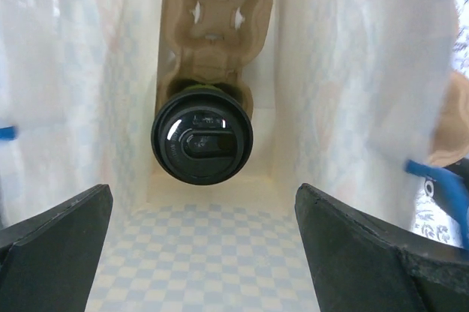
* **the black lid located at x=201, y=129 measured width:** 83 mm
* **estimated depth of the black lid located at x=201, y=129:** 269 mm
